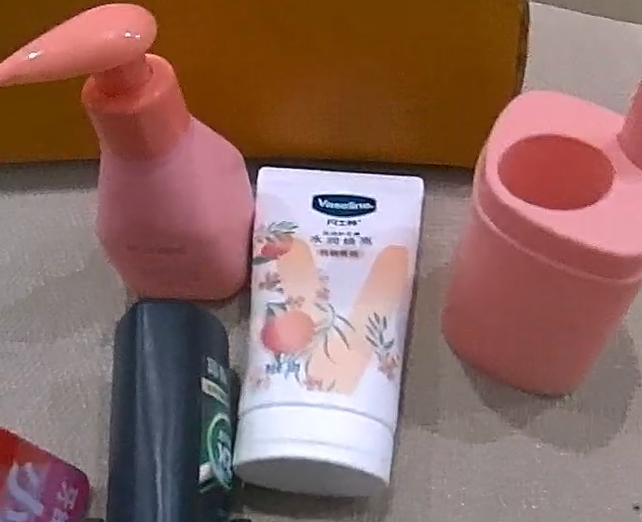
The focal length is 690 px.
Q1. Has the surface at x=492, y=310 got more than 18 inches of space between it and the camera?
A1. nope

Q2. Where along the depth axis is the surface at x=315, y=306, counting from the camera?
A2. approximately 19.8 centimetres

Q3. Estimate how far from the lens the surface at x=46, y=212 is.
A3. approximately 26.0 centimetres

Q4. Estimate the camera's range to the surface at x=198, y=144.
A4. approximately 19.4 centimetres

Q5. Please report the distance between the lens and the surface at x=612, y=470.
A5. approximately 19.0 centimetres

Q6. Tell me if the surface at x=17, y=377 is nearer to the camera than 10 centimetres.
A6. nope

